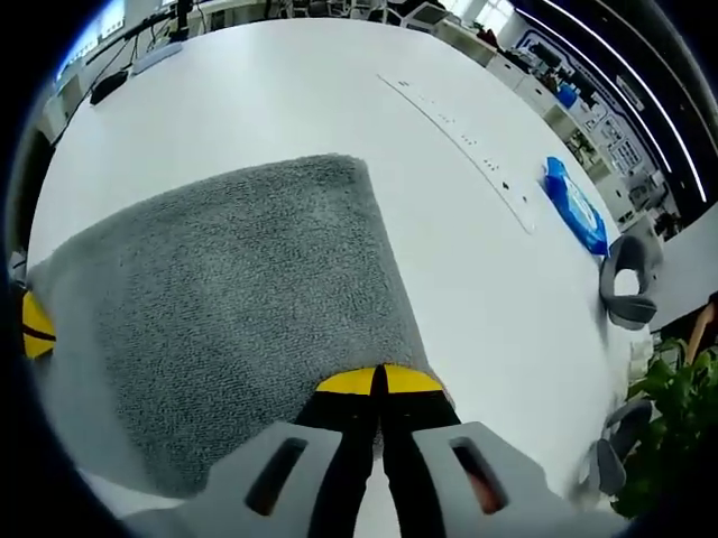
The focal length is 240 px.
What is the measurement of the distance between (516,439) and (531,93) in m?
2.583

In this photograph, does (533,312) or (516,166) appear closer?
(533,312)

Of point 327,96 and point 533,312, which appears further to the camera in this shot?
point 327,96

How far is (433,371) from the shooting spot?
0.127 m

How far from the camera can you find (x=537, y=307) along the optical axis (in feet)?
0.595

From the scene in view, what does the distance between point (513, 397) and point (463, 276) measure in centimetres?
10.9

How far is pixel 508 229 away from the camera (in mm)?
205

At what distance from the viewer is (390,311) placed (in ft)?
0.412

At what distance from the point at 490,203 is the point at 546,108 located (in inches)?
93.23

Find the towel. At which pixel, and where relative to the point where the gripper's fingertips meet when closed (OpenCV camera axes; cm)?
(236, 302), offset (-7.9, -3.6, -2.4)

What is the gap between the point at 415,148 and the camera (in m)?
0.206

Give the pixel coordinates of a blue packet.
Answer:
[574, 205]

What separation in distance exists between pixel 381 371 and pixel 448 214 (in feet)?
0.442

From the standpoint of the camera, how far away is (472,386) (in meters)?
0.136

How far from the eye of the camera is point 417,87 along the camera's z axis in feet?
0.903

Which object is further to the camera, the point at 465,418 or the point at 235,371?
the point at 465,418

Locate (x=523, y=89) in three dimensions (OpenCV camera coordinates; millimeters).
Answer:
(1451, -1659, 1460)

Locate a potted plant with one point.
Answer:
(673, 438)

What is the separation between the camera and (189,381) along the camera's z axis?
0.081 m

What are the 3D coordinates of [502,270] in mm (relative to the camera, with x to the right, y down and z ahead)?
(111, 7, 181)
